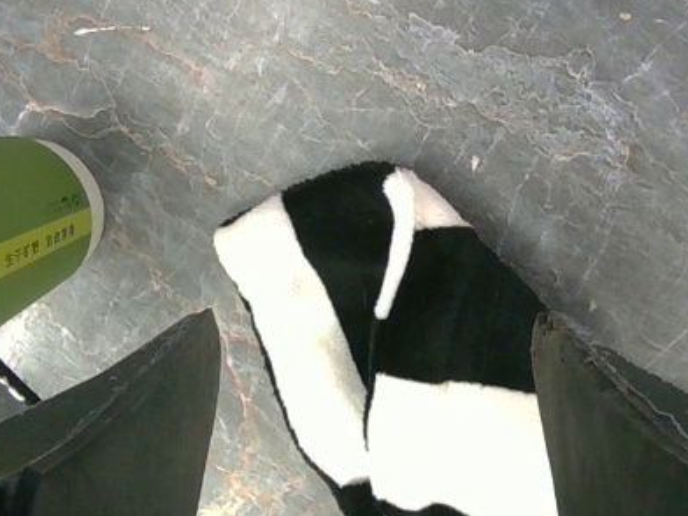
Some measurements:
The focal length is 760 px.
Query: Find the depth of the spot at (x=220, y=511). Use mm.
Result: Somewhere near 361 mm.
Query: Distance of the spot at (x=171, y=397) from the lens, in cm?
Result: 11.6 cm or so.
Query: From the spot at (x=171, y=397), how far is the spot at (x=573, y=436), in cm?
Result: It's about 6.2 cm.
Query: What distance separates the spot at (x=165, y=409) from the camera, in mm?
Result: Around 113 mm.
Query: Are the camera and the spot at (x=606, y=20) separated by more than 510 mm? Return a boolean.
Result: False
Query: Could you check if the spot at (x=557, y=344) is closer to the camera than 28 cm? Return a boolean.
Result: True
